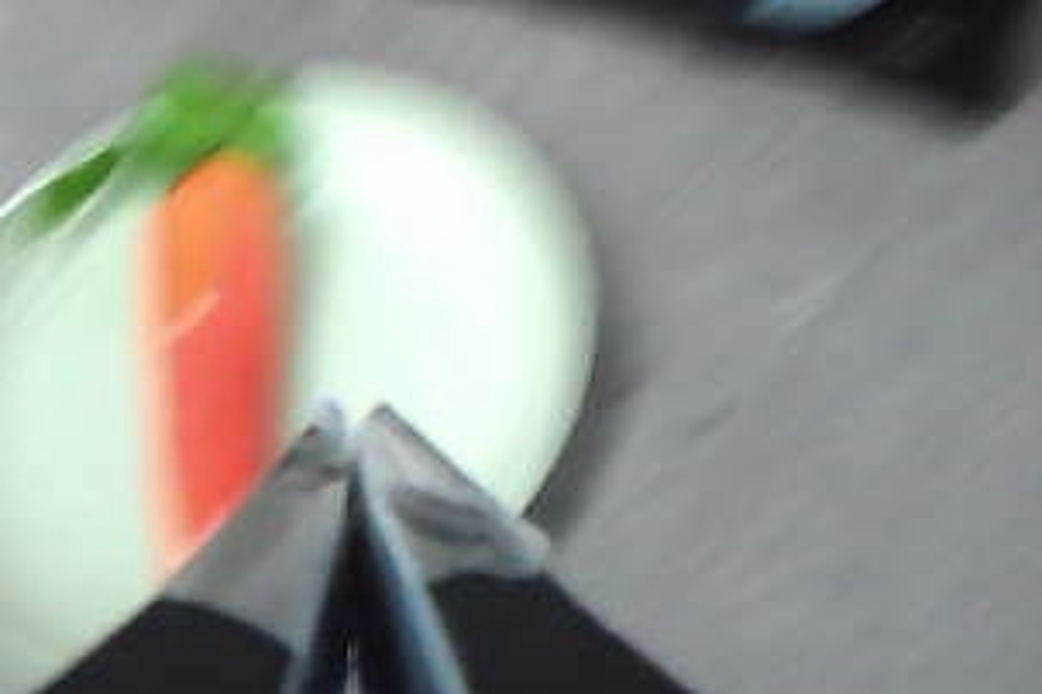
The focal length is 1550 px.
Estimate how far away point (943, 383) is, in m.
0.410
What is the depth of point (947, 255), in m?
0.437
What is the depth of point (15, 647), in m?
0.411
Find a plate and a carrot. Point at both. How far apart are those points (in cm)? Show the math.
Plate: pixel (441, 249), depth ≈ 46.3 cm
Carrot: pixel (218, 221), depth ≈ 44.4 cm
Difference in the image plane ≈ 6.6 cm
Depth difference = 46.3 − 44.4 = 1.9 cm
Straight-line distance = √(difference in the image plane² + depth difference²) = √(6.6² + 1.9²) = 6.9 cm
